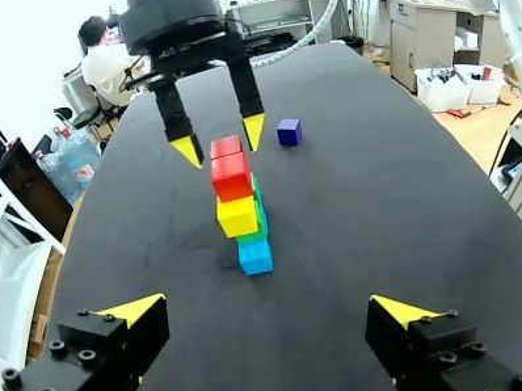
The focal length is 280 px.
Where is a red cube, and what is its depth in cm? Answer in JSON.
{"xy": [231, 169], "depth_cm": 23.9}
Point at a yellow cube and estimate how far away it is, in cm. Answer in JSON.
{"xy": [236, 215], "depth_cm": 24.4}
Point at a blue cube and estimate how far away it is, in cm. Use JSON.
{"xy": [255, 252], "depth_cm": 28.0}
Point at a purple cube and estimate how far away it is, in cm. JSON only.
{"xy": [289, 133], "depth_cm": 41.9}
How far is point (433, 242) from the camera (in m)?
0.274
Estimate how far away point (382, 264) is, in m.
0.273
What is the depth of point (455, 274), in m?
0.241
